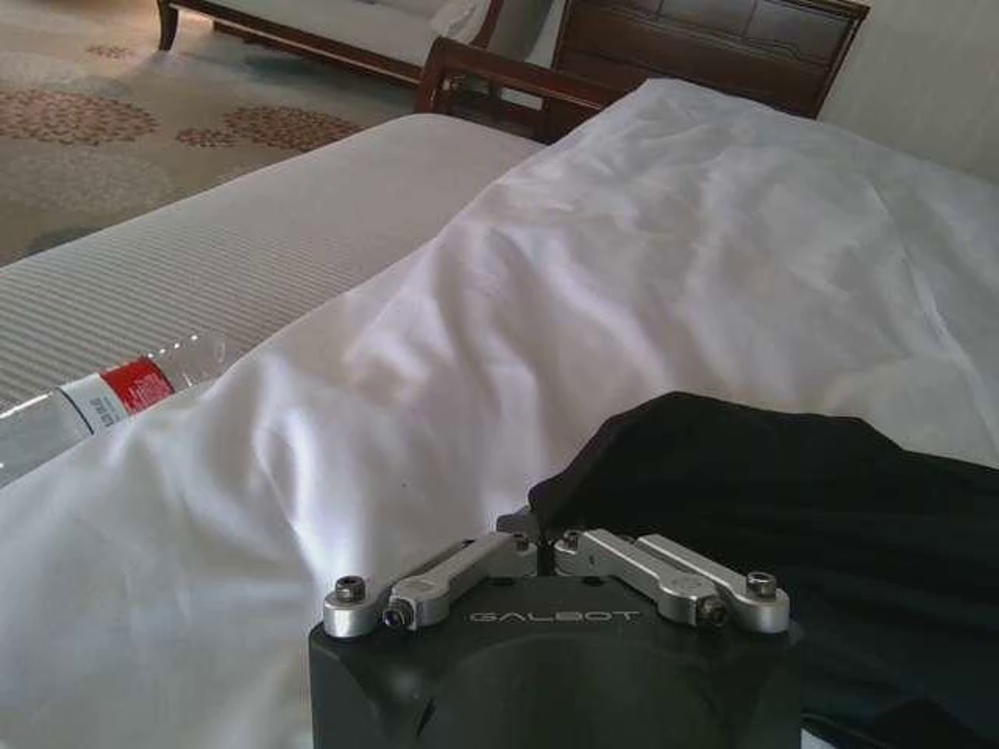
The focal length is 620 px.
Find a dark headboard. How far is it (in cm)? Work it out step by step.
Position in the image: (775, 53)
Edges: (556, 58), (843, 58)
Size in pixels = 843 - 556 = 287 px
Real size: about 112.6 cm
Distance from the camera = focal length * real size / size in pixels = 620 * 112.6 / 287 = 243.2 cm
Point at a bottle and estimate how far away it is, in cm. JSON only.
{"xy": [50, 422], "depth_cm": 37.9}
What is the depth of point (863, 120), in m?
2.780
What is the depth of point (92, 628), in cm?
16.7
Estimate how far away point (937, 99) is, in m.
2.662
